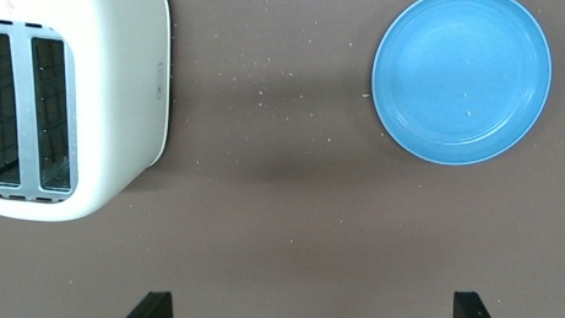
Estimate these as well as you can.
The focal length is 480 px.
Which way along the image's horizontal axis does the blue plate seen at (462, 74) need to go to meet the white toaster seen at (54, 66)? Reply with left or right.

left

The blue plate seen at (462, 74) wider than 0.11 m? Answer yes or no.

yes

